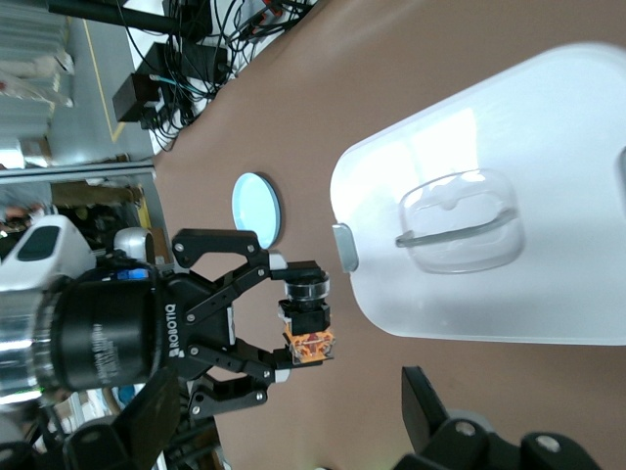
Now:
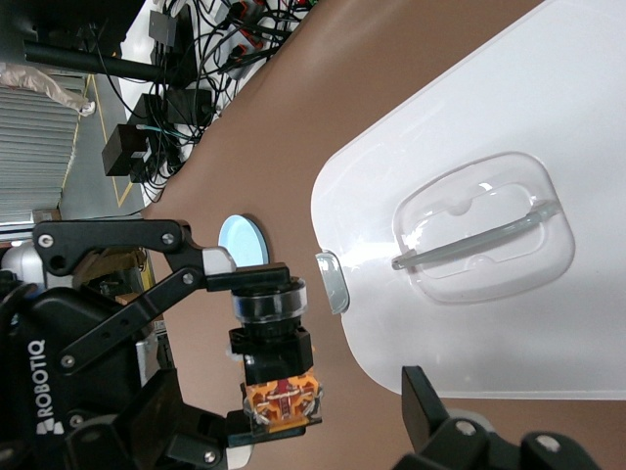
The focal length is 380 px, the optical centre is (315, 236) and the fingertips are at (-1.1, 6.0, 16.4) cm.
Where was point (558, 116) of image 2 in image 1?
[524, 149]
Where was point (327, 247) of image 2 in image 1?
[342, 220]
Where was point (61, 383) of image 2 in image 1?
[183, 329]
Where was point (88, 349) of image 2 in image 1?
[203, 311]
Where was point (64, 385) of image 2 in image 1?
[185, 330]
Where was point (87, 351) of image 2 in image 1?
[202, 312]
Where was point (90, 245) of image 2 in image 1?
[204, 250]
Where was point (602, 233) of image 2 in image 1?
[542, 235]
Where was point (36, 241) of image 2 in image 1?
[173, 247]
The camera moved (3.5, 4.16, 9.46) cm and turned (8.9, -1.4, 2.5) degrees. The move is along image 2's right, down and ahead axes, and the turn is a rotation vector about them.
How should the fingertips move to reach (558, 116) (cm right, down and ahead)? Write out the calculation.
Same point in image 1: (524, 149)
Lens distortion: small
Without the rotation = (524, 149) rotated by (-8.9, 1.4, -2.5) degrees = (528, 200)
Parallax in y = 200 − 116 = 84 px
Pixels from centre = 200 − 236 = -36 px
Depth = (focal length × move down − pixels from centre × move ahead) / parallax = (380 × 4.16 − (-36) × 9.46) / 84 = (1580.8 − (-340.56)) / 84 = 1921.36 / 84 = 22.9 cm
Right of the camera ≈ 14.8 cm
Down from the camera ≈ -7.4 cm
Offset = (right, down, depth) − fingertips = (14.8, -7.4, 22.9) − (-1.1, 6.0, 16.4) = (15.9, -13.4, 6.5) cm
Would closing now pinch that exact spot? no
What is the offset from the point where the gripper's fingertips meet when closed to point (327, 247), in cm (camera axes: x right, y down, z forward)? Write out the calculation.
Same point in image 1: (342, 220)
Lens distortion: small
Without the rotation = (342, 220) rotated by (-8.9, 1.4, -2.5) degrees = (352, 278)
Parallax in y = 278 − 247 = 31 px
Pixels from centre = 278 − 236 = 42 px
Depth = (focal length × move down − pixels from centre × move ahead) / parallax = (380 × 4.16 − 42 × 9.46) / 31 = (1580.8 − 397.32) / 31 = 1183.48 / 31 = 38.2 cm
Right of the camera = (x − centre x) × depth / focal length = (327 − 315) × 38.2 / 380 = 1.2 cm
Down from the camera = (y − centre y) × depth / focal length = (247 − 236) × 38.2 / 380 = 1.1 cm
Offset = (right, down, depth) − fingertips = (1.2, 1.1, 38.2) − (-1.1, 6.0, 16.4) = (2.3, -4.9, 21.8) cm
Would closing now pinch that exact spot? no
